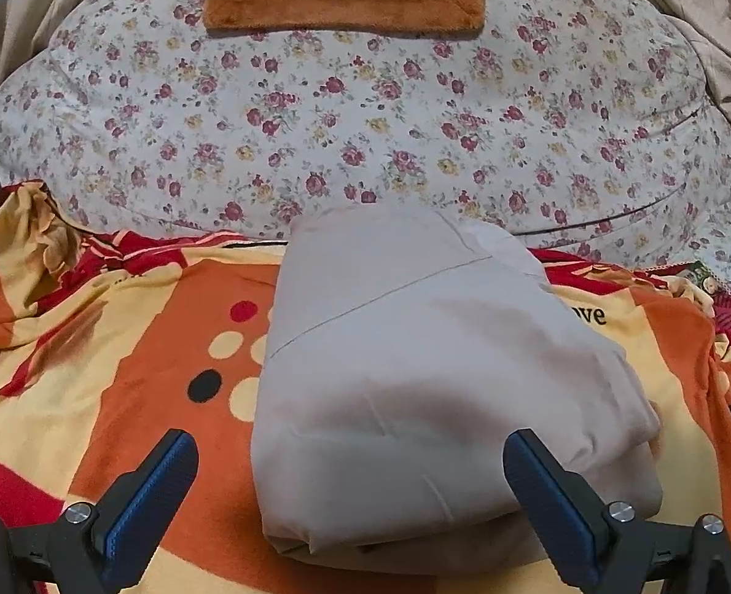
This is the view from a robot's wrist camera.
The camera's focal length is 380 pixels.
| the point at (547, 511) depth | 7.5 centimeters |
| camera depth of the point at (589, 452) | 15.9 centimeters |
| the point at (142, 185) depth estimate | 44.6 centimeters |
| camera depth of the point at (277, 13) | 40.3 centimeters |
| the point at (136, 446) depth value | 19.8 centimeters |
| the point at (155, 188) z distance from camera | 44.8 centimeters |
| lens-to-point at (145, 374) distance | 25.1 centimeters |
